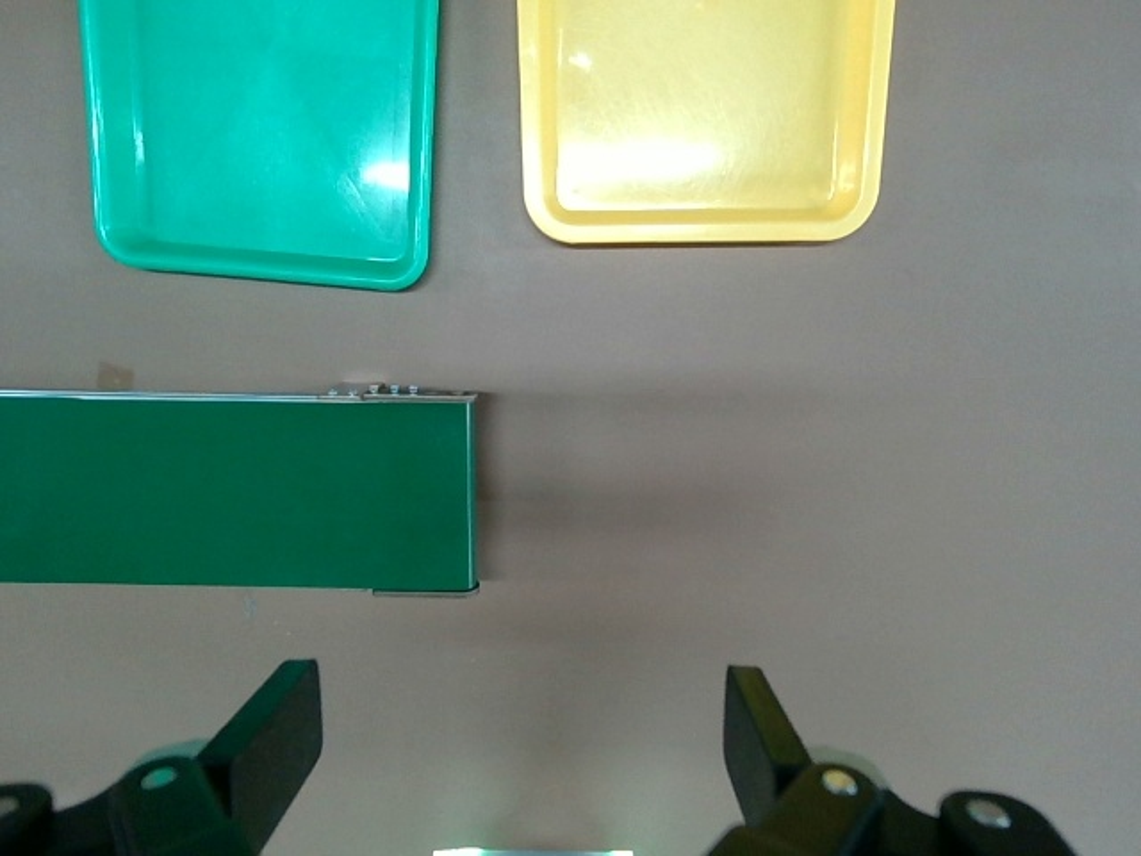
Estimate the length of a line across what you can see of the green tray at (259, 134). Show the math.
Real size ≈ 25.3 cm
Opposite edges: (90, 145), (430, 145)
Size in the image = 430 − 90 = 340 px
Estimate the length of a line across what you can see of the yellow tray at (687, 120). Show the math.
Real size ≈ 26.6 cm
Opposite edges: (523, 122), (883, 122)
Size in the image = 883 − 523 = 360 px
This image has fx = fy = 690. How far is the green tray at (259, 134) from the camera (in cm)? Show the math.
Distance from the camera = focal length × real size / size in the image = 690 × 25.3 / 340 = 51.3 cm
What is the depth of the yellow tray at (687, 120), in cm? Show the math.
Distance from the camera = focal length × real size / size in the image = 690 × 26.6 / 360 = 51.0 cm
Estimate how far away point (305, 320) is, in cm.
55.9
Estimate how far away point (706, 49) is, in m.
0.51
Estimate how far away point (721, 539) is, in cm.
60.1
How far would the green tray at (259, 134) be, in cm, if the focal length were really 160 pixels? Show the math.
Distance from the camera = focal length × real size / size in the image = 160 × 25.3 / 340 = 11.9 cm
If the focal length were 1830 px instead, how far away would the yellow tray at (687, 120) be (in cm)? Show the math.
Distance from the camera = focal length × real size / size in the image = 1830 × 26.6 / 360 = 135.2 cm
